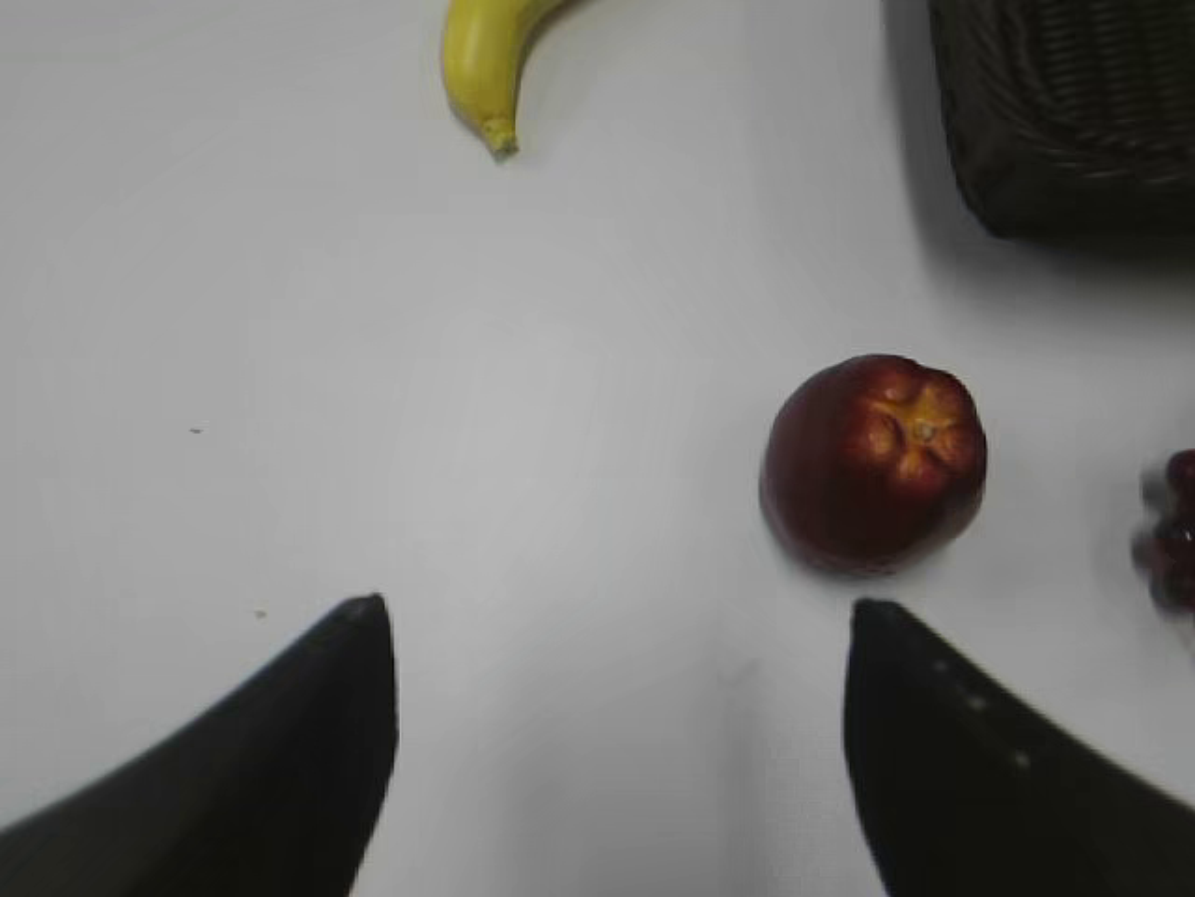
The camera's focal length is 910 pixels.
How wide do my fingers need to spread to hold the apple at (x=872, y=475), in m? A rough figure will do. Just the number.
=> 0.07
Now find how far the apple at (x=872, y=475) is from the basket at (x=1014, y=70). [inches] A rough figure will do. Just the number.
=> 5
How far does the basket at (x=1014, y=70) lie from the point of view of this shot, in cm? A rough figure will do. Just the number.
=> 29
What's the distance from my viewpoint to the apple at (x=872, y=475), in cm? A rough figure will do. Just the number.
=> 28
